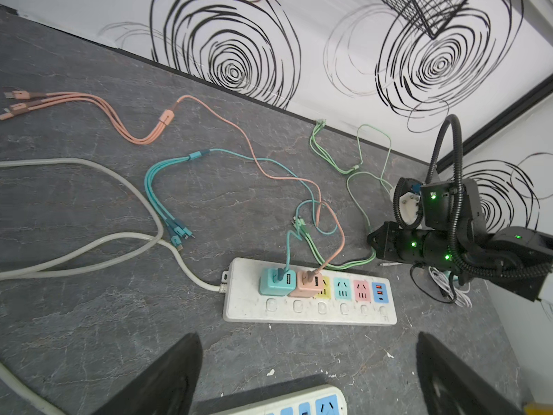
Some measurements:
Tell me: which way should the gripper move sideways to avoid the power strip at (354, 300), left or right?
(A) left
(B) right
A
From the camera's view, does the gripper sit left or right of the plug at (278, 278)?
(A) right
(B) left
A
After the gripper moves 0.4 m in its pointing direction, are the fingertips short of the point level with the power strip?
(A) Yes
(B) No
B
